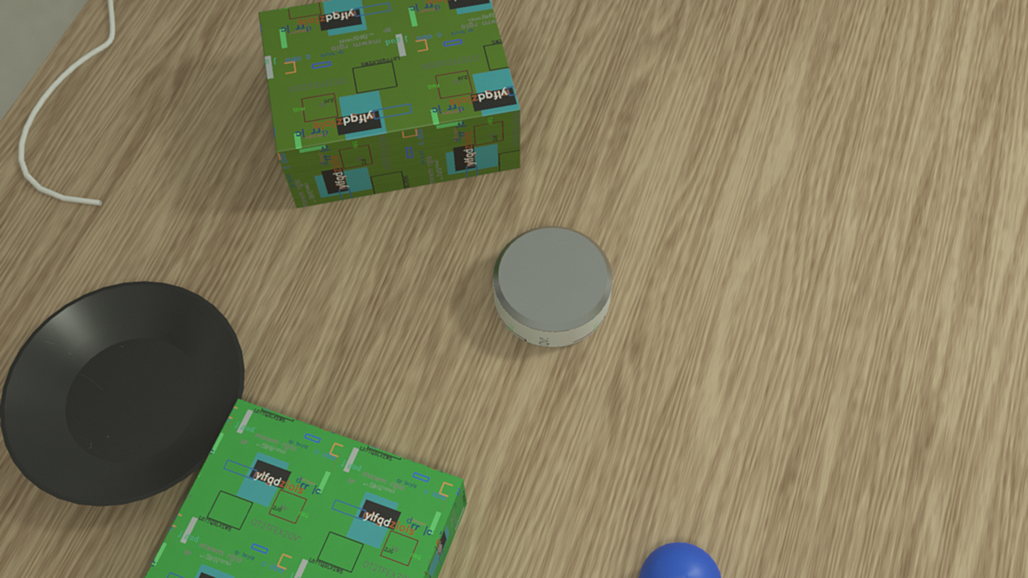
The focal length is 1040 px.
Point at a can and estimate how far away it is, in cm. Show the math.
Location: (552, 286)
Endpoints: (552, 226), (552, 347)
Span in the image = 347 − 226 = 121 px
Actual span ≈ 8.8 cm
Distance from the camera = focal length × actual span / span in the image = 1040 × 8.8 / 121 = 75.6 cm
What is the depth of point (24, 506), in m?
0.69
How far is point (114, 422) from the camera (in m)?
0.72
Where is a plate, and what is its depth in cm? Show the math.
Location: (121, 393)
Endpoints: (58, 498), (181, 287)
Span in the image = √((181 − 58)² + (498 − 287)²) = 244 px
Actual span ≈ 16.3 cm
Distance from the camera = focal length × actual span / span in the image = 1040 × 16.3 / 244 = 69.5 cm
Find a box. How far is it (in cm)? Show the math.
Location: (388, 95)
Endpoints: (271, 111), (509, 72)
Span in the image = √((509 − 271)² + (111 − 72)²) = 241 px
Actual span ≈ 17.6 cm
Distance from the camera = focal length × actual span / span in the image = 1040 × 17.6 / 241 = 76.0 cm
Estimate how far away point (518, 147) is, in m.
0.79
